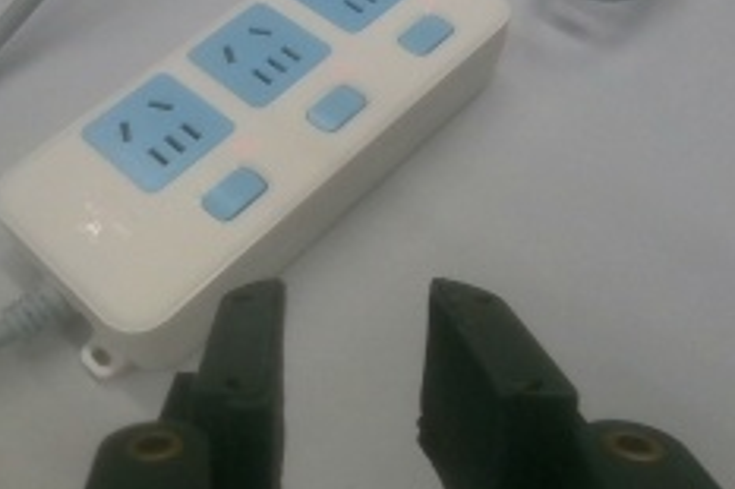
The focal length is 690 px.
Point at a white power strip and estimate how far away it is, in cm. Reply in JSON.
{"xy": [187, 187], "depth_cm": 19.3}
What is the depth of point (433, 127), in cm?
23.0
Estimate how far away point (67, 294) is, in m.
0.186
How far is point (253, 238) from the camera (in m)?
0.186
